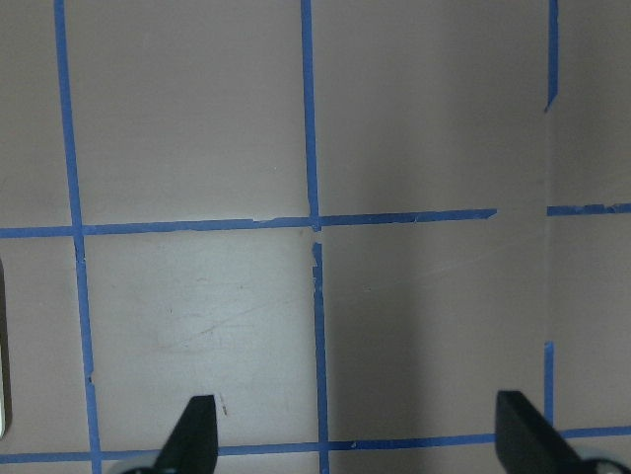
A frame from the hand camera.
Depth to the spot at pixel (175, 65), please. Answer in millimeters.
447
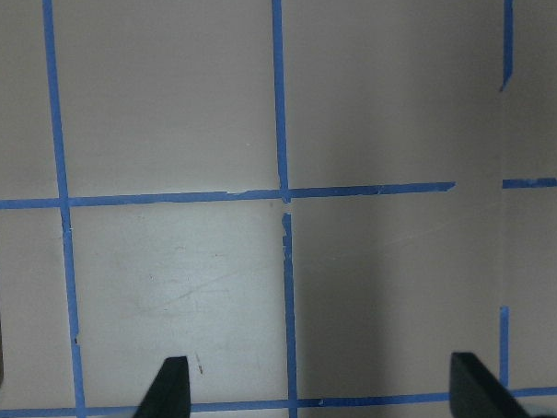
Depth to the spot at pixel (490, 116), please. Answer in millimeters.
455
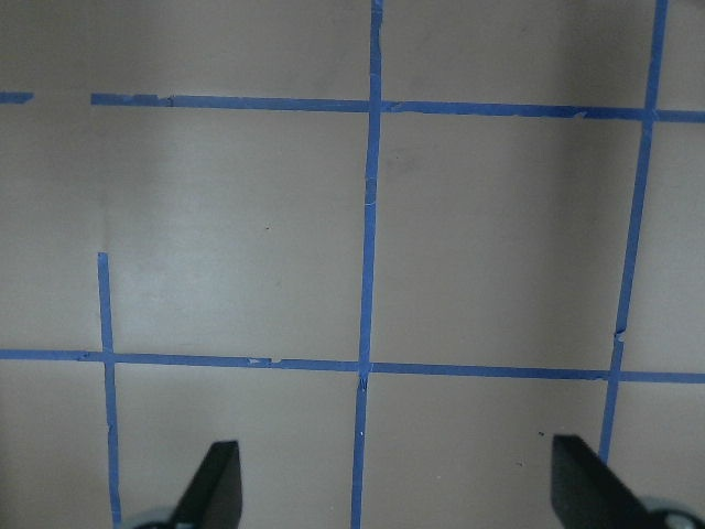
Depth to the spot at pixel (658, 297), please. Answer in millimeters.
471
